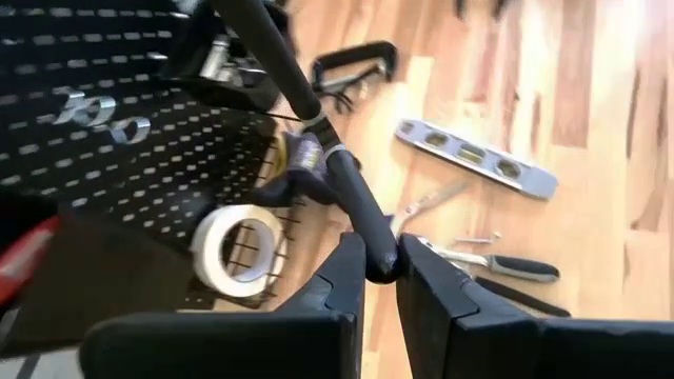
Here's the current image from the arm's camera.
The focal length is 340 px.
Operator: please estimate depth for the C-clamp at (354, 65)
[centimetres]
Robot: Approximately 58.9 centimeters.
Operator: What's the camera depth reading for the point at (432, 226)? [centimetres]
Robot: Approximately 46.9 centimeters.
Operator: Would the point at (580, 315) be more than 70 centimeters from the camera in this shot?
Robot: No.
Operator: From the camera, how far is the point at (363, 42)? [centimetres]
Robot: Approximately 60.1 centimeters.
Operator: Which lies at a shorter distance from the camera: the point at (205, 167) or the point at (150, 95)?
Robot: The point at (150, 95).
